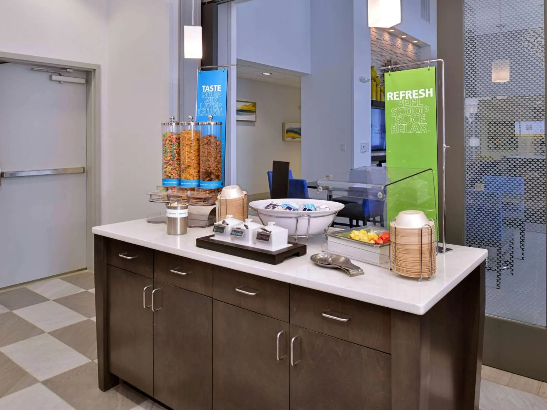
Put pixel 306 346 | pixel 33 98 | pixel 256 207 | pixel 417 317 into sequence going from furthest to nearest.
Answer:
pixel 33 98, pixel 256 207, pixel 306 346, pixel 417 317

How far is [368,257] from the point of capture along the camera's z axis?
167 centimetres

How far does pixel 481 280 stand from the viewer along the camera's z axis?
70.6 inches

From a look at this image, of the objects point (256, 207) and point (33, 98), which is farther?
point (33, 98)

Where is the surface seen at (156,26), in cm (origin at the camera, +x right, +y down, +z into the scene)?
(-107, -163, 410)

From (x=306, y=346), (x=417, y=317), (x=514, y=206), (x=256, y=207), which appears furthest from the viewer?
(x=514, y=206)

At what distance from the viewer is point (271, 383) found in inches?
65.3

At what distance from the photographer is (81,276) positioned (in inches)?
179

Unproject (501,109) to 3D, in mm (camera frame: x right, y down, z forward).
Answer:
(1346, -566, 2617)

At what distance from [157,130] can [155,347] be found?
2.50 meters

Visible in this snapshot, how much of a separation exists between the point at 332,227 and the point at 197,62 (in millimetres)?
2409

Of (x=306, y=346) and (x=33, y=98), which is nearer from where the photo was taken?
(x=306, y=346)

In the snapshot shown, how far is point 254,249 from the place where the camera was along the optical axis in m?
1.72

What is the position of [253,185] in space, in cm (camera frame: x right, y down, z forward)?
(-39, -37, 865)

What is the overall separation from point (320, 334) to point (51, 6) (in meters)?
4.09

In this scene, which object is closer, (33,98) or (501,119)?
(501,119)

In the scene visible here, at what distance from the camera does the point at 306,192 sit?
4914 millimetres

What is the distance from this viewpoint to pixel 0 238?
410 cm

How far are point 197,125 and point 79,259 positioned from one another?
9.44 feet

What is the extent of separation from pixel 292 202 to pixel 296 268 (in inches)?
25.7

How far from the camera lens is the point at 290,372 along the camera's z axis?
1595mm

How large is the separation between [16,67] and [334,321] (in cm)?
399

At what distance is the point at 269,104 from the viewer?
8.70 m
